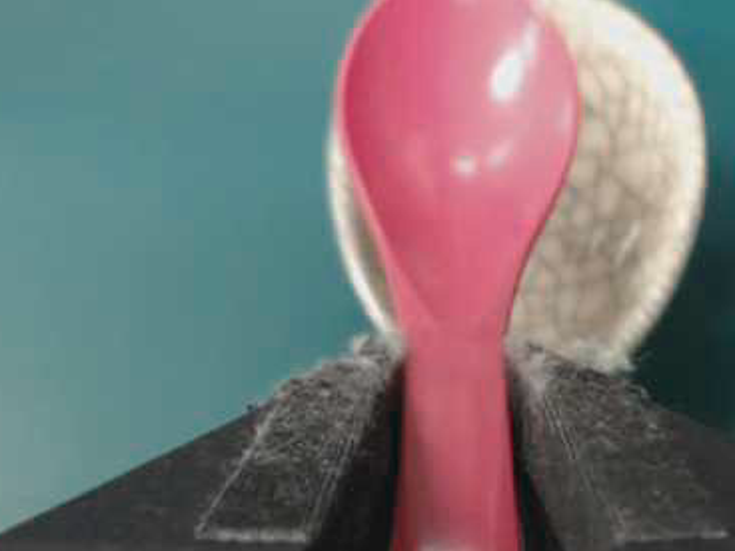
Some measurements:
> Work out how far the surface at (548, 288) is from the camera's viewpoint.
Maybe 223 millimetres.
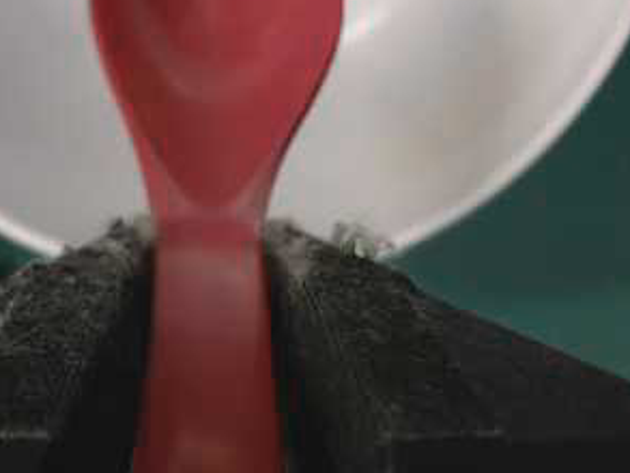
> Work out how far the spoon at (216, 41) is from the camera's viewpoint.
Maybe 168 millimetres.
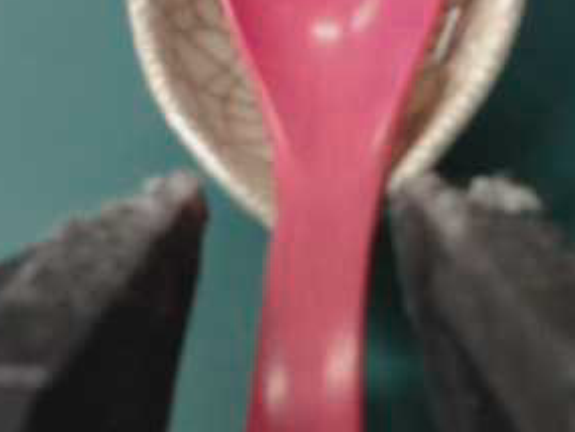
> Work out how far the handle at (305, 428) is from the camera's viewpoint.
Maybe 150 millimetres.
